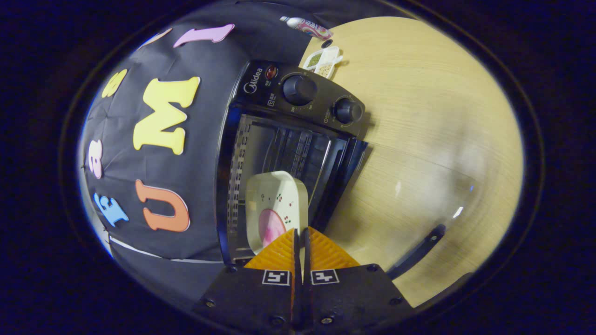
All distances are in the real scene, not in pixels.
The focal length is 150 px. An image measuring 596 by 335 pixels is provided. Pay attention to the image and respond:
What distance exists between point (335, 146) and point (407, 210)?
0.155 metres

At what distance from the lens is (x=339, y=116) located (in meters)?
0.169

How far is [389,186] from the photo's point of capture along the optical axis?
186mm

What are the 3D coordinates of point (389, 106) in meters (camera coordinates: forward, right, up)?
(0.177, 0.138, 0.111)

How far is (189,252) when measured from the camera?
58.3 cm

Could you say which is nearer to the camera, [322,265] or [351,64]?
[322,265]

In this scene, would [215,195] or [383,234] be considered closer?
[215,195]

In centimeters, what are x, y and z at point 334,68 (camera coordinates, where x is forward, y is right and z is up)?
(25.9, 8.0, 26.6)

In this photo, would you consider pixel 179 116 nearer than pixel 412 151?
No

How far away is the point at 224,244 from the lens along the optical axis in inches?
6.91

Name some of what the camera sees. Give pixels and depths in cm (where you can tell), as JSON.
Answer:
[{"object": "divided snack dish", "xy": [323, 61], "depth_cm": 27.7}, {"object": "cream tray", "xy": [275, 205]}, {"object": "handle", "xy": [416, 251]}]

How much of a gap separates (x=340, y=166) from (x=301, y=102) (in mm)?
136

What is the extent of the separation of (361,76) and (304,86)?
184 mm

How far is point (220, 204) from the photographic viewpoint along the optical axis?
0.149 meters

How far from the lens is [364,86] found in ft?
0.692

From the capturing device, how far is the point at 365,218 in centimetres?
21.3

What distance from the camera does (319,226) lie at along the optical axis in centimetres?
26.5

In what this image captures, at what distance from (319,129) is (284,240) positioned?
0.472 ft
